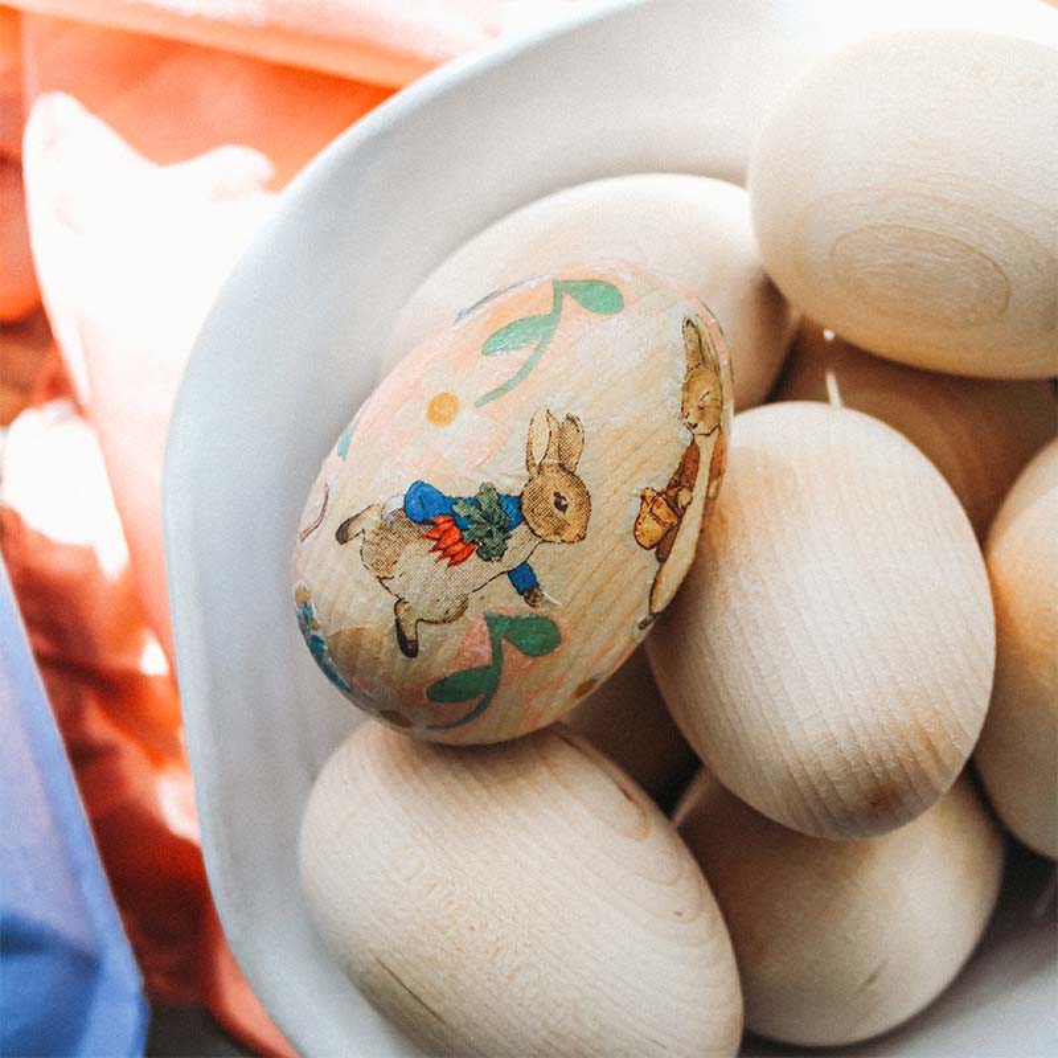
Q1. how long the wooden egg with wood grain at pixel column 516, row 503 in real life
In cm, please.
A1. I make the wooden egg with wood grain at pixel column 516, row 503 about 6.0 cm.

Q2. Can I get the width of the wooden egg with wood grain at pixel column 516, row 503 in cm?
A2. It's about 4.1 cm across.

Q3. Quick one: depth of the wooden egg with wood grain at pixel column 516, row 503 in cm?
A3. The wooden egg with wood grain at pixel column 516, row 503 sits about 21.9 cm away.

